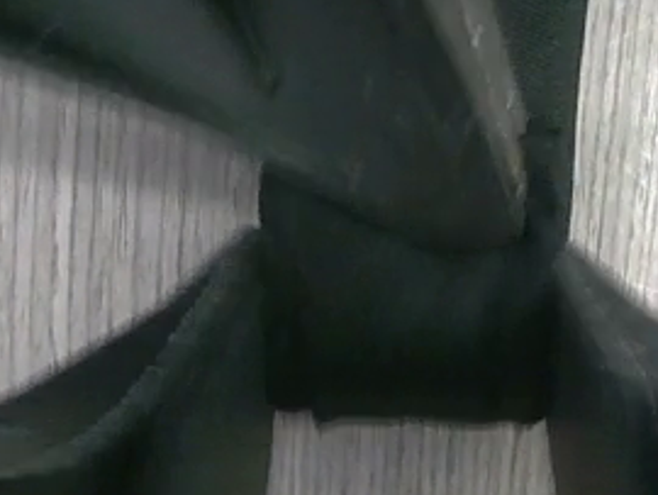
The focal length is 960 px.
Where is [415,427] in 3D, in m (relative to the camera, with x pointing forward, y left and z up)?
(0.161, -0.015, -0.029)

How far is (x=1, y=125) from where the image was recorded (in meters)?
0.17

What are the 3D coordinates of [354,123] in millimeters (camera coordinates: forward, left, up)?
(110, -3, 14)

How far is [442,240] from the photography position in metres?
0.13

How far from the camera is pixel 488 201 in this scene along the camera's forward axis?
118 mm

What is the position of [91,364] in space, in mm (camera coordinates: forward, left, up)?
(97, 23, -11)

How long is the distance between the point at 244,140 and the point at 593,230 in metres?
0.06

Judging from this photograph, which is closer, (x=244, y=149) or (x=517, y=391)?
(x=244, y=149)

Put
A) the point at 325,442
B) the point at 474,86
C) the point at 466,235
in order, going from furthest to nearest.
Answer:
the point at 325,442, the point at 466,235, the point at 474,86

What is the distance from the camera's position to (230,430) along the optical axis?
0.365ft

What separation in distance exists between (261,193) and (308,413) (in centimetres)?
3.4

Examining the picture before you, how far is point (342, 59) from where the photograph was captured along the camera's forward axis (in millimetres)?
102

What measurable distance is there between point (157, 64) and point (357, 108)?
0.02 metres

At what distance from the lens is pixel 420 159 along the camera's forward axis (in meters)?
0.11

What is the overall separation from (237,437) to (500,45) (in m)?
0.06

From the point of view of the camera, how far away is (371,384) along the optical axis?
142 millimetres

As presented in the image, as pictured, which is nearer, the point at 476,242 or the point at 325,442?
the point at 476,242

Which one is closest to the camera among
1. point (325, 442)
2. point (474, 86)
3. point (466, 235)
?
point (474, 86)

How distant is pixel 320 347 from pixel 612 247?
0.162 ft

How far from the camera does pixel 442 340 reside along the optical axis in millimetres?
138

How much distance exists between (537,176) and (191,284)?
5.4cm

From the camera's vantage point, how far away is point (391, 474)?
0.16m

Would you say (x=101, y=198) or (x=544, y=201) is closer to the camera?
(x=544, y=201)
